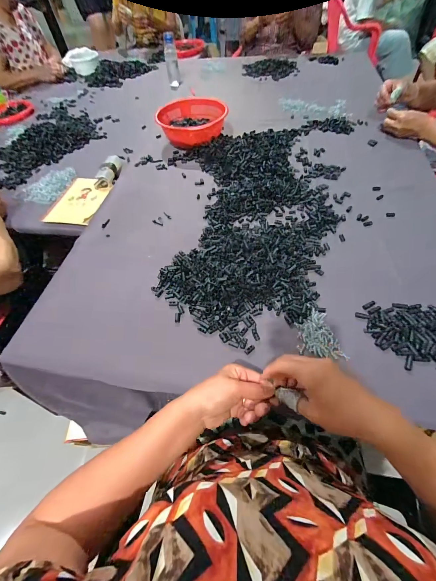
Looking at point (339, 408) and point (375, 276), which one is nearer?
point (339, 408)

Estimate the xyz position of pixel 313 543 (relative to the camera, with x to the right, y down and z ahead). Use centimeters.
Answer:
(7.9, 20.9, 20.6)

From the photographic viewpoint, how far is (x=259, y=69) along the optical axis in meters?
1.370

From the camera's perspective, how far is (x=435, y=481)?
24.6 centimetres

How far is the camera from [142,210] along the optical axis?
712mm

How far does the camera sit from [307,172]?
0.775 metres

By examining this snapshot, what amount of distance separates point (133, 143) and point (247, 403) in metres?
1.039

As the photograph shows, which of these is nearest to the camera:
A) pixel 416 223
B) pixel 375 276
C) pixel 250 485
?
pixel 250 485

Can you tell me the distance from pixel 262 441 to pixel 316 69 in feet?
5.766

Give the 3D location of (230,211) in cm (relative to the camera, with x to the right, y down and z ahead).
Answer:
(3.2, -20.2, 66.2)

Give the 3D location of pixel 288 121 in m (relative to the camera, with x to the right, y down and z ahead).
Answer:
(0.268, -0.640, 0.990)

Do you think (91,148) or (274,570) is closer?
(274,570)

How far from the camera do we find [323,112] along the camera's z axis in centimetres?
100.8

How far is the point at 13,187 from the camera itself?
0.867 m

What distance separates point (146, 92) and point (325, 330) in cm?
154.9

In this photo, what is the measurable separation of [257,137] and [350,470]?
87.7 cm

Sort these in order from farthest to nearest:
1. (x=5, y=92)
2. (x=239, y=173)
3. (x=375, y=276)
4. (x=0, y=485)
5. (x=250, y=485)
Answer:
(x=5, y=92) > (x=0, y=485) > (x=239, y=173) > (x=375, y=276) > (x=250, y=485)

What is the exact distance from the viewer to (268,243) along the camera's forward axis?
0.561 meters

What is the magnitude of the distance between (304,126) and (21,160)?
105.2 cm

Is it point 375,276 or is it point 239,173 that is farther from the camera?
point 239,173

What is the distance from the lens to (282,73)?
132.3 centimetres

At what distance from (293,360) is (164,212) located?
547mm

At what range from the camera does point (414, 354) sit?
0.425 m
